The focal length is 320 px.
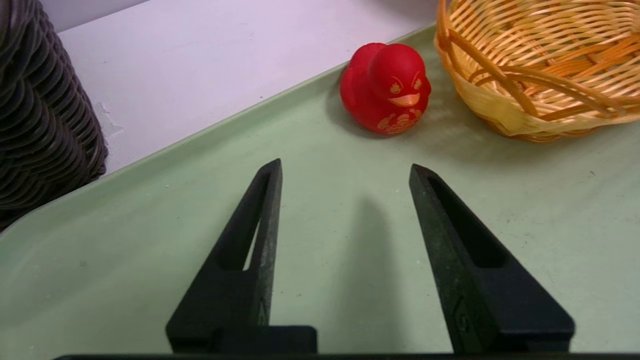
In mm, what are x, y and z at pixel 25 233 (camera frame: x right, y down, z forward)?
(-131, 23, 143)

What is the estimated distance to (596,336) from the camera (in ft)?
0.391

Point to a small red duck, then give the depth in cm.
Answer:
(385, 90), 14.3 cm

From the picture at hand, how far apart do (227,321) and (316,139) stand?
4.62 inches

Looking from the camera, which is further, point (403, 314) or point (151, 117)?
point (151, 117)

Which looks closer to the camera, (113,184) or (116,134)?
(113,184)

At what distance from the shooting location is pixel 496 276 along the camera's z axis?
3.17 inches

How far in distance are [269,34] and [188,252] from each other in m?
0.157

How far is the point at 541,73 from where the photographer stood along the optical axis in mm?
114

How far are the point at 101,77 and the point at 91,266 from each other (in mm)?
131

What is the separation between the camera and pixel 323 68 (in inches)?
7.96

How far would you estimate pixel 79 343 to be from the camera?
0.128 metres

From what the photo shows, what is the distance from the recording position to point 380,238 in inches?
5.65

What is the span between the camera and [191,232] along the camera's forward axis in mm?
150

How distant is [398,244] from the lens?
0.142 metres

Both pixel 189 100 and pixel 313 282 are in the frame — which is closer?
pixel 313 282

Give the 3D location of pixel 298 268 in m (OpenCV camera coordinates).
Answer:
(-0.009, 0.037, 0.139)

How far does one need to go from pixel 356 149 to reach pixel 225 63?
0.356 ft
